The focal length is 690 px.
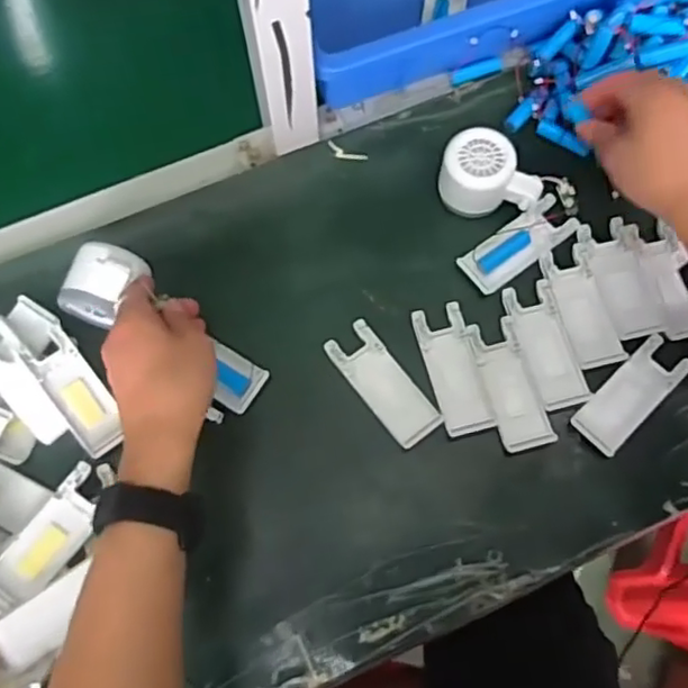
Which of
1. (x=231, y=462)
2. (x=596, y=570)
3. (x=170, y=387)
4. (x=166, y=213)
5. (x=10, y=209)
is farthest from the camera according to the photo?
(x=10, y=209)

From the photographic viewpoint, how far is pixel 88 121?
1.62 meters

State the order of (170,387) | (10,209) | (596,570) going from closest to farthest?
1. (170,387)
2. (596,570)
3. (10,209)

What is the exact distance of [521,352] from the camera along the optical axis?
1.812ft

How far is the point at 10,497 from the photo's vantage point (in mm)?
528

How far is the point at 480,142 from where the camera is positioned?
0.56 meters

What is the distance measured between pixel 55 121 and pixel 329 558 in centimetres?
142.1

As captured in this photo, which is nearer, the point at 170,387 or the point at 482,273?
the point at 170,387

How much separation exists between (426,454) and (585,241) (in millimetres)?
229

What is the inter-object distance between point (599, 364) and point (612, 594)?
84.9 cm

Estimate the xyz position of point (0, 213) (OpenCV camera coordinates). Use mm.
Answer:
(-744, -284, 1484)

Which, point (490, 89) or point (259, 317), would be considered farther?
point (490, 89)

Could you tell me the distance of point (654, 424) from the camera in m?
0.53

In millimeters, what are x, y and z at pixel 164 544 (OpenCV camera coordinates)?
(-103, 116, 395)

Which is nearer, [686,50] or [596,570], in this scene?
[686,50]

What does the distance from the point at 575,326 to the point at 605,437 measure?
94mm

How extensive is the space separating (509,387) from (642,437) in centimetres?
10.6

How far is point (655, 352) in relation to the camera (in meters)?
0.55

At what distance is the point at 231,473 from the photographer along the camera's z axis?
531 mm

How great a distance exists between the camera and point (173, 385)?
0.43m

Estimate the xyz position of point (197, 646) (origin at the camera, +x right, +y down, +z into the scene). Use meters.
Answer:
(-0.106, 0.218, 0.494)

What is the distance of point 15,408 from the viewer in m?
0.53

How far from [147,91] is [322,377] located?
4.490ft
